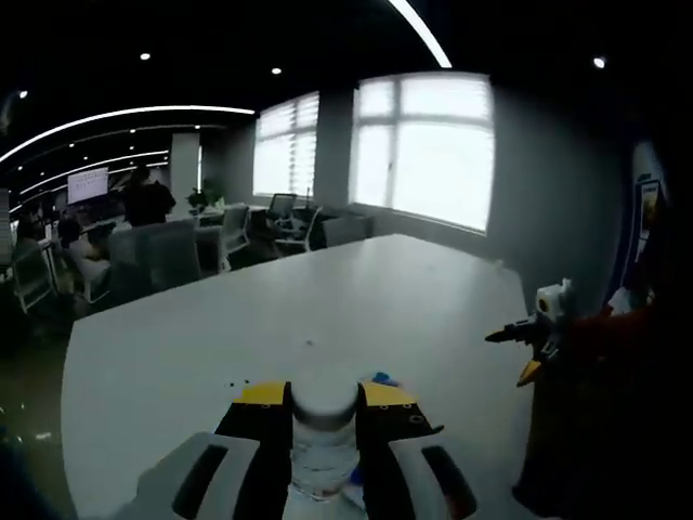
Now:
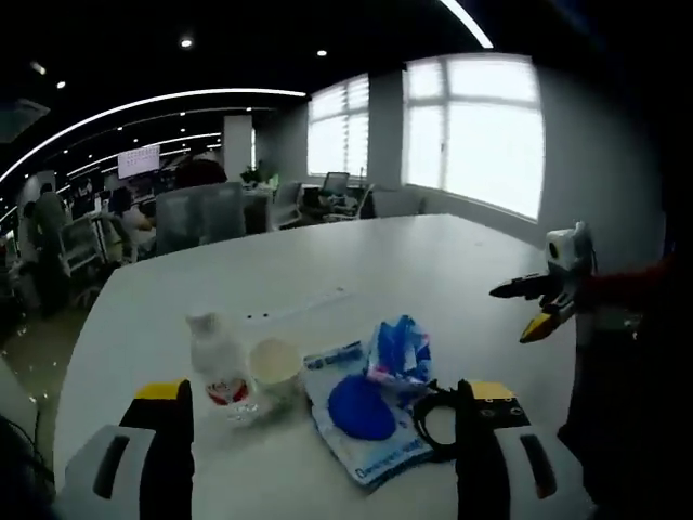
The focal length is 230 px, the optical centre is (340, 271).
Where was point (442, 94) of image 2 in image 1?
[392, 113]
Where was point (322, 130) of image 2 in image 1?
[268, 149]
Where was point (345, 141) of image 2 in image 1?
[292, 160]
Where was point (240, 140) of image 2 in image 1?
[187, 159]
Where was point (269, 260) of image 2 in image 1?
[230, 309]
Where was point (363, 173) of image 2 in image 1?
[309, 193]
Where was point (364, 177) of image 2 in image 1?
[310, 197]
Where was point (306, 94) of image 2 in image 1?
[255, 112]
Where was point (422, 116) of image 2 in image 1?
[372, 135]
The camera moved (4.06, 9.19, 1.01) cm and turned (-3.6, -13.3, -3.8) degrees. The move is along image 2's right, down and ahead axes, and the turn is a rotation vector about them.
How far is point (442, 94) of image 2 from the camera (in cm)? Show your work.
Same point in image 1: (392, 113)
Lens distortion: too large to triangulate
Estimated depth ≈ 180.4 cm
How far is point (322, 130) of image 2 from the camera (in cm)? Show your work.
Same point in image 1: (268, 149)
Lens distortion: too large to triangulate
Estimated depth ≈ 360.6 cm
